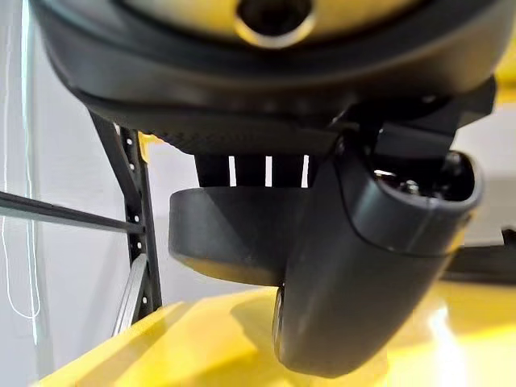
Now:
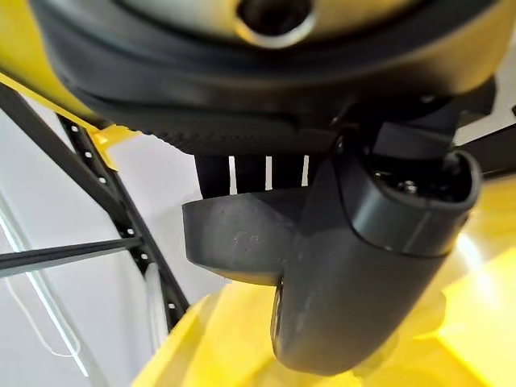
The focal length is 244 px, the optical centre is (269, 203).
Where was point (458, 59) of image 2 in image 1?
on the gripper
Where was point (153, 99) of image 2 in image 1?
on the gripper
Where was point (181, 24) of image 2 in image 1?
on the gripper
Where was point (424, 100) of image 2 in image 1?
on the gripper
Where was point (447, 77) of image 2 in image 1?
on the gripper
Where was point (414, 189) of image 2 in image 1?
on the gripper
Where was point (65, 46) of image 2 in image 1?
on the gripper
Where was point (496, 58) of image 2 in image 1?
on the gripper
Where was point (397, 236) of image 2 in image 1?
on the gripper
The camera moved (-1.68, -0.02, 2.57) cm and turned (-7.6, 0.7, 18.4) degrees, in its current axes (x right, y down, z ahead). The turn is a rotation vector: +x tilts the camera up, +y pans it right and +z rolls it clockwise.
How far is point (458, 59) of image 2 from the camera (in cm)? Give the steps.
Same point in image 1: it moves with the camera, so can't triangulate
Depth by eye ≈ 4.7 cm
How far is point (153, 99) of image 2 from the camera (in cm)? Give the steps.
Same point in image 1: it moves with the camera, so can't triangulate
Depth by eye ≈ 5.6 cm
